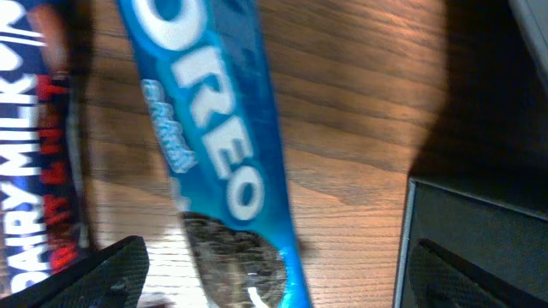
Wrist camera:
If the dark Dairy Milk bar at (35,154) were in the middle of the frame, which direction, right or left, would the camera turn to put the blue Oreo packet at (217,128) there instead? right
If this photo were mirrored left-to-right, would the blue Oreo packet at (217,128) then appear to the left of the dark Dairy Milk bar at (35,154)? yes
